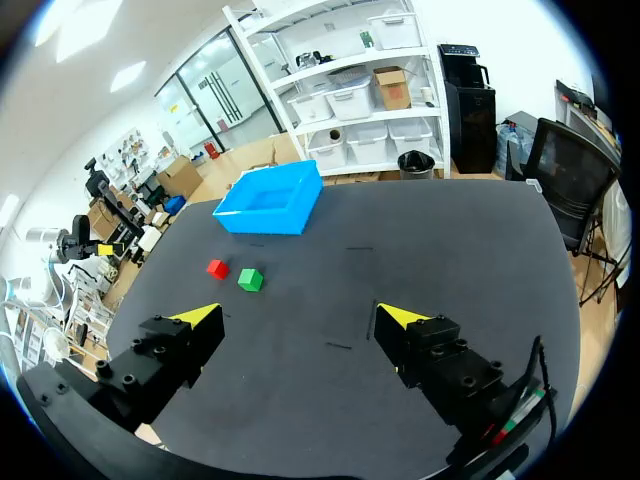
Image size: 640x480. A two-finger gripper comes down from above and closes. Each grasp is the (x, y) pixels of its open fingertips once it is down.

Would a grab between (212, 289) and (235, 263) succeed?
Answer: No

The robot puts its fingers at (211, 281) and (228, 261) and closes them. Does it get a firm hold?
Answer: Yes

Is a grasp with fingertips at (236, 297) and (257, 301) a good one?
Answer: No

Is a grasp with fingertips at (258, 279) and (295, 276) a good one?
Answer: No

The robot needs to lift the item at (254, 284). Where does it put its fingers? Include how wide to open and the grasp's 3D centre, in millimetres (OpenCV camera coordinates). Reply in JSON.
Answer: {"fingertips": [[234, 293], [271, 268]], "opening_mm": 87, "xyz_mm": [-100, 87, 369]}

